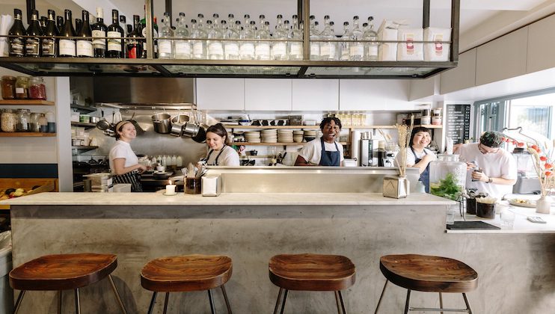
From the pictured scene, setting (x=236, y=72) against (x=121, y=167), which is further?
(x=121, y=167)

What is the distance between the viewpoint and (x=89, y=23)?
2.15m

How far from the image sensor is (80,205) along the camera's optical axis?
1.81 meters

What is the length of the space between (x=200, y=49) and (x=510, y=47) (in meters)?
2.91

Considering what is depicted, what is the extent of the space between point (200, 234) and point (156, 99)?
2.96 m

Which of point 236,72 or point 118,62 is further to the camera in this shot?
point 236,72

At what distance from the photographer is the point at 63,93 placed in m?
3.21

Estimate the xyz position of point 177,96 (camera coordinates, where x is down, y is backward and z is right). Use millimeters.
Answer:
(-870, -4219, -1442)

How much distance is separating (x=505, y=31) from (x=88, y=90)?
5.24 meters

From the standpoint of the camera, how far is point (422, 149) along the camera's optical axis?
10.0 ft

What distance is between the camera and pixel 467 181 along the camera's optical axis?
278 centimetres

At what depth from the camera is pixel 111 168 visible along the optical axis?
3.42 metres

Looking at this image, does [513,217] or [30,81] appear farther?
[30,81]

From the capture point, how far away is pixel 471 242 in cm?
188

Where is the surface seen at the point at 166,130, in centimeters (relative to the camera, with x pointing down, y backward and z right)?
(-41, -451, -172)

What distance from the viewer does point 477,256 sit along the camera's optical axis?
1.88m

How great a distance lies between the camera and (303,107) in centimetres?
438

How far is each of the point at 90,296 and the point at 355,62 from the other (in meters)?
2.30

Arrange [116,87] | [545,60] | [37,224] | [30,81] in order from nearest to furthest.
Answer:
1. [37,224]
2. [545,60]
3. [30,81]
4. [116,87]

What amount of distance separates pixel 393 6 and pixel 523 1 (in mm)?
1001

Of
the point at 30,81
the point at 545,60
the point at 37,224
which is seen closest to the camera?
the point at 37,224

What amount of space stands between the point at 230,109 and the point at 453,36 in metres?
3.05

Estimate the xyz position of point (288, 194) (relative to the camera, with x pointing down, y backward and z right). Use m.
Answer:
(0.26, -2.00, 0.07)
